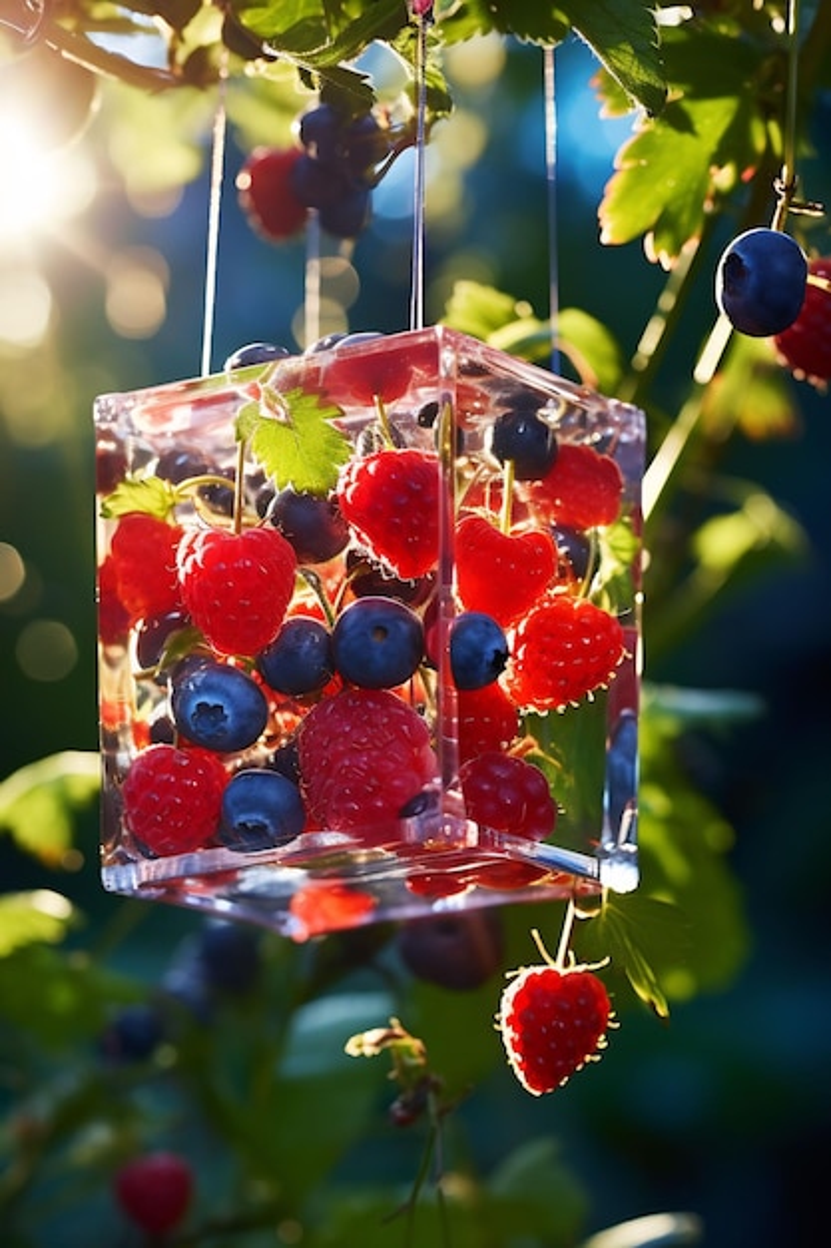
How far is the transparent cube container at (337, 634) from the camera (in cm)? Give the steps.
Edges: (379, 333), (375, 922)
Real size ≈ 9.8 cm
Size in the image = √((379 − 375)² + (922 − 333)²) = 589 px
Focal length ≈ 3760 px
Depth = focal length × real size ÷ size in the image = 3760 × 9.8 ÷ 589 = 62.6 cm
